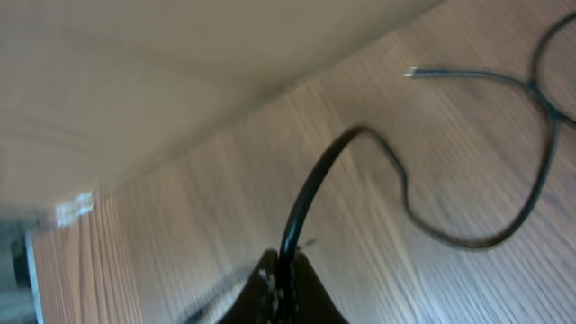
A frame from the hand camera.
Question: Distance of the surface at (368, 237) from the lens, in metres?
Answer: 0.267 metres

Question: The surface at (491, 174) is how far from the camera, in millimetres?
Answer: 248 millimetres

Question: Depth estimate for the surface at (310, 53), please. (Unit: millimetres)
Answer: 297 millimetres

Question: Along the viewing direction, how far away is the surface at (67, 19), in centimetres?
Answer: 18.7 centimetres

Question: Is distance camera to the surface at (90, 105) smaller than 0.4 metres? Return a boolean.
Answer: True

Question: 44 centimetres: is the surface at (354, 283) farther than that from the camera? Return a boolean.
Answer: False

